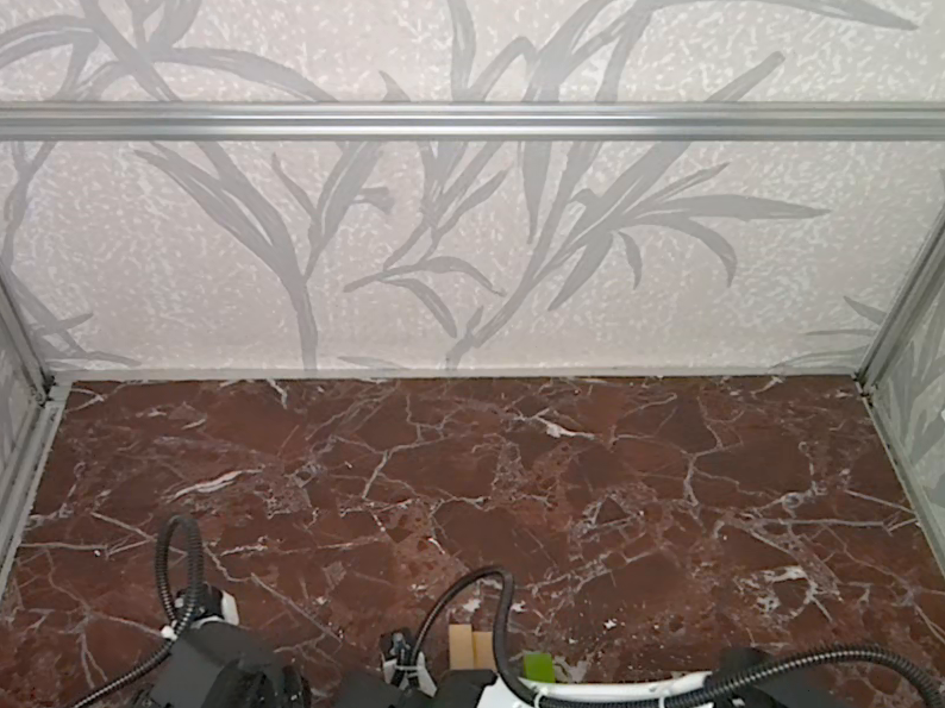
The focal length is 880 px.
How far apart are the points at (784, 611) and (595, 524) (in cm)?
23.6
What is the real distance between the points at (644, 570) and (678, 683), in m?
0.521
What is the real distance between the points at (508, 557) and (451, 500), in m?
0.105
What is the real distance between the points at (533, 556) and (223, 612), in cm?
45.1
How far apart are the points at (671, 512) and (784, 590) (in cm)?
15.9
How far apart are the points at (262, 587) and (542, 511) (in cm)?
35.5
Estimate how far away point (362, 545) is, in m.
1.066
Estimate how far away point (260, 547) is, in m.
1.060
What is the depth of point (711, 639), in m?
0.982
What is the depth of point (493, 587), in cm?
102.9
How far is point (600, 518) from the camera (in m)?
1.089
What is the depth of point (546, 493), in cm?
111.7
